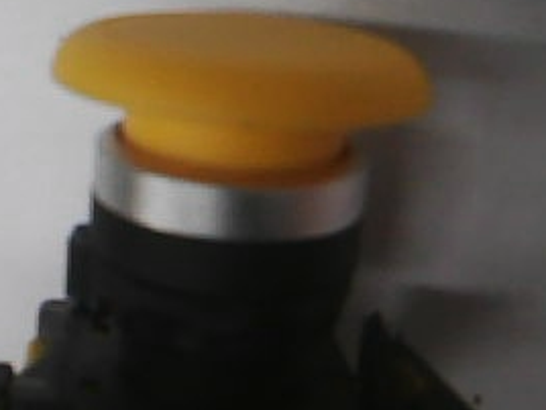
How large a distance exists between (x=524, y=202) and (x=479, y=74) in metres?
0.017

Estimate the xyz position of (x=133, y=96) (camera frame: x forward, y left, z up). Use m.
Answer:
(0.091, 0.013, 0.010)

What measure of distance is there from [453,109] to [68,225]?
54mm

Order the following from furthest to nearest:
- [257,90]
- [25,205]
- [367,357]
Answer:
[25,205], [367,357], [257,90]

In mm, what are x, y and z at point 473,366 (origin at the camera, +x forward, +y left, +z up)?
(135, -26, -21)

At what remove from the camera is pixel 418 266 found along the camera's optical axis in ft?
0.436

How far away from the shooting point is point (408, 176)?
131 millimetres

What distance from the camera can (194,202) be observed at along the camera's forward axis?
0.302 feet

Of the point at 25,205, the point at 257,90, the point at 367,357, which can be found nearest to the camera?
the point at 257,90

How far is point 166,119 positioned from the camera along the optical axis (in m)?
0.092

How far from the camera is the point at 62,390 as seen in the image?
0.102 m

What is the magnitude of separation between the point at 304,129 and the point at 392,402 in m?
0.029

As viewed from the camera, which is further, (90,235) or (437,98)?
(437,98)

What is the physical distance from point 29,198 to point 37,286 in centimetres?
1.3

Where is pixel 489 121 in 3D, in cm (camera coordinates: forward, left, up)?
(12.8, -2.7, 1.0)

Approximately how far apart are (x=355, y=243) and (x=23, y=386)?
0.037 m

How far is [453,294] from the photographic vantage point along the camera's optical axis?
0.133 meters

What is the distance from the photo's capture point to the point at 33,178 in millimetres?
139

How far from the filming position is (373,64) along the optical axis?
97 mm

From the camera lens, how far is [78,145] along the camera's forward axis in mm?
136

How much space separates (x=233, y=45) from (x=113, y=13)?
0.042 m

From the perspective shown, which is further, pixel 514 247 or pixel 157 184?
pixel 514 247
